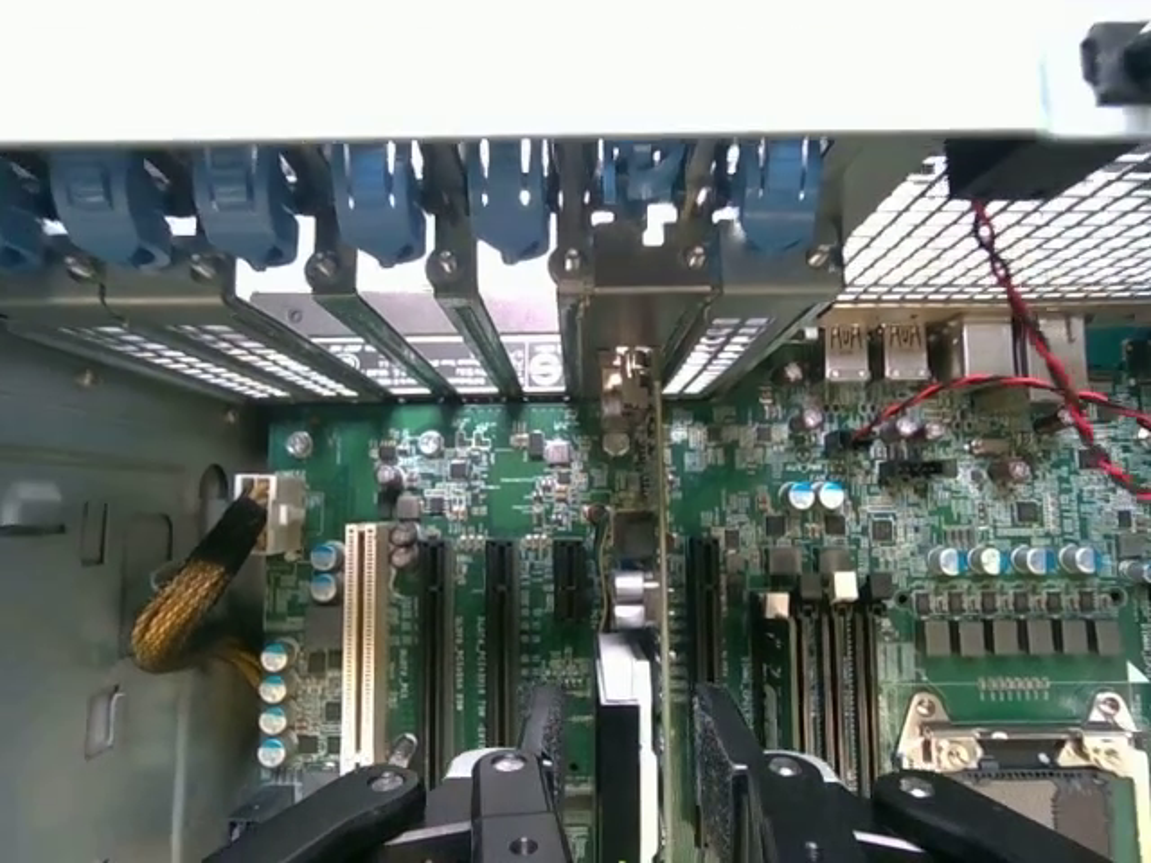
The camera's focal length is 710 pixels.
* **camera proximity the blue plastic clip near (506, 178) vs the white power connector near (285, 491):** blue plastic clip
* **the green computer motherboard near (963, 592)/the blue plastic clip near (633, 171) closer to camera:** blue plastic clip
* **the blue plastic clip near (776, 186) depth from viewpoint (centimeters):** 10.2
